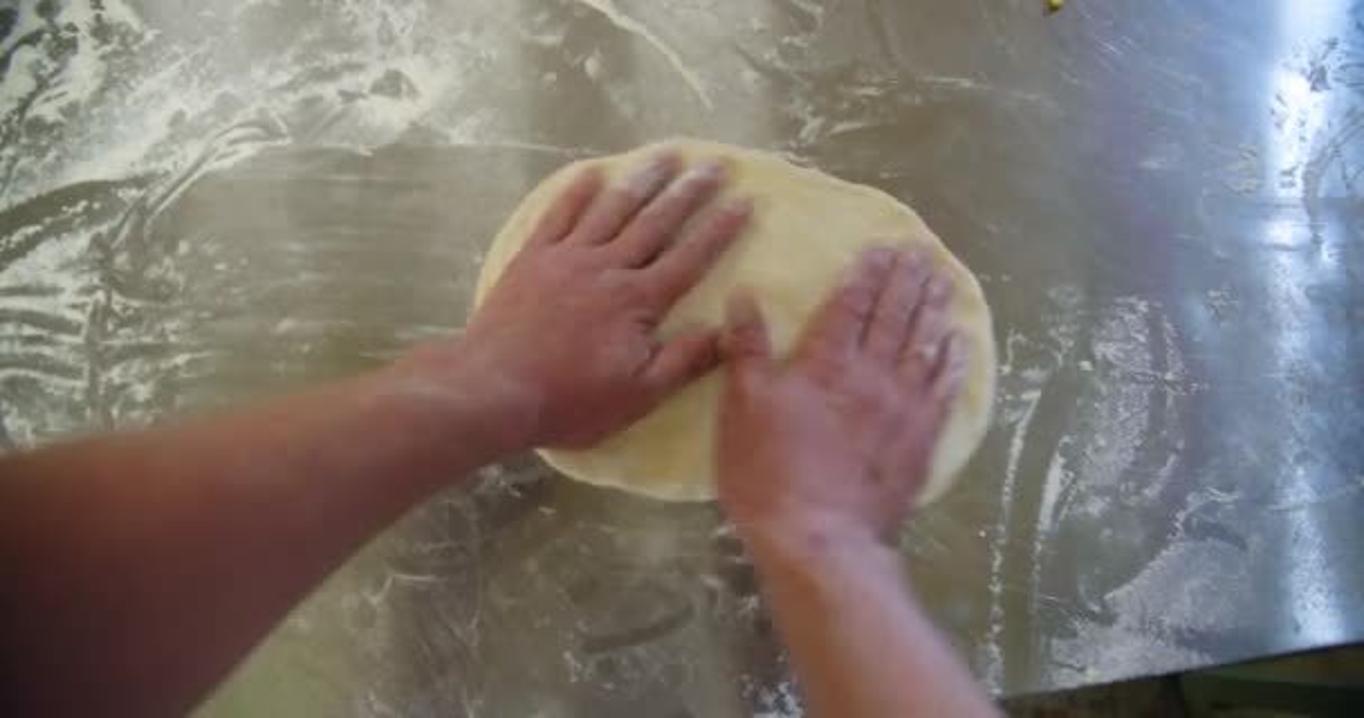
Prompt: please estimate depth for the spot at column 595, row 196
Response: 80.7cm

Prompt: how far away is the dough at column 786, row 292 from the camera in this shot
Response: 79.6cm

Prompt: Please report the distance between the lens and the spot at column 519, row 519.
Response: 81.1cm

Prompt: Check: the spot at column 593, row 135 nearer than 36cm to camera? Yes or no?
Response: no

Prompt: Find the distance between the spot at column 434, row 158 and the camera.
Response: 85.1cm

